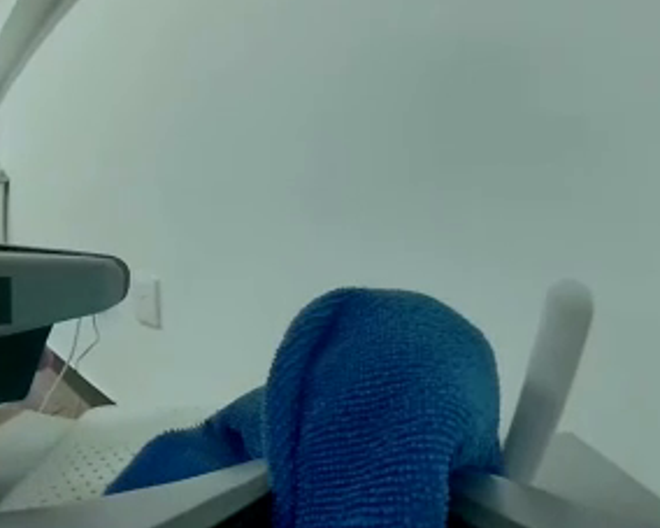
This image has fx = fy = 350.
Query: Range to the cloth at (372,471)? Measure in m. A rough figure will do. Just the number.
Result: 0.07
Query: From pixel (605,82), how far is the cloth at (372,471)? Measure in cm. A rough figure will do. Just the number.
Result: 39
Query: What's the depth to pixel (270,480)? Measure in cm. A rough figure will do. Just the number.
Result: 8
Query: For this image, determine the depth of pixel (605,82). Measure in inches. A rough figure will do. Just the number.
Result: 10
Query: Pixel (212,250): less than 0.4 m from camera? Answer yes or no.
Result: no
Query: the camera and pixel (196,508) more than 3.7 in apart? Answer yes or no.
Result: no
